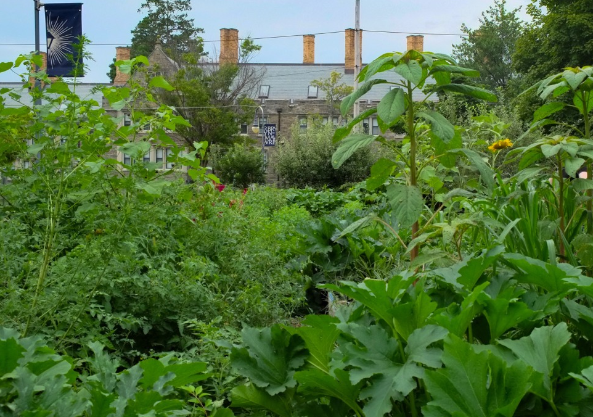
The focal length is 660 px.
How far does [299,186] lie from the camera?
66.2 ft

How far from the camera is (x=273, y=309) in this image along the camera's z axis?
10.5 feet

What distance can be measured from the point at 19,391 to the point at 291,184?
19.5 metres

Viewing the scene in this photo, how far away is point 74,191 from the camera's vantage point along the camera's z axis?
11.1 feet

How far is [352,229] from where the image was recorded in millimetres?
2500

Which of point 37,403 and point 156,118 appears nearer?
point 37,403

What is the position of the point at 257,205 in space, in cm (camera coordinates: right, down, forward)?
(-44, -3, 755)

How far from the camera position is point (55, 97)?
4.13m

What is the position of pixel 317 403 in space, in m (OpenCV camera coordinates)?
(0.05, 0.48, 1.64)

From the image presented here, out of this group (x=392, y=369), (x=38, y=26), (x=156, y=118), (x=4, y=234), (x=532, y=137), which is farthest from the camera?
(x=532, y=137)

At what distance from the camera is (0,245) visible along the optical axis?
2.53 metres

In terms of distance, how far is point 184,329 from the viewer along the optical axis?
297 centimetres

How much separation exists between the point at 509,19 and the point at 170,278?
172 ft

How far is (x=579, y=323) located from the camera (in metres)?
1.64

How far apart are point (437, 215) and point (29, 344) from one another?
2.19 meters

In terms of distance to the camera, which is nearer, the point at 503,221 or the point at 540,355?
the point at 540,355

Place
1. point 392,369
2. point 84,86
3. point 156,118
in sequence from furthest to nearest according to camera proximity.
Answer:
1. point 84,86
2. point 156,118
3. point 392,369

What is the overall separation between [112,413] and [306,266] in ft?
11.5

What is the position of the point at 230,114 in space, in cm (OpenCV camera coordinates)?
(-364, -525, 3675)

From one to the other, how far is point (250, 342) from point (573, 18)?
24.3 metres

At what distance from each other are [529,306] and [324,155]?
1857cm

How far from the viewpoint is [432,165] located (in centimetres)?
564

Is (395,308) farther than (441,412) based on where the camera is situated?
Yes
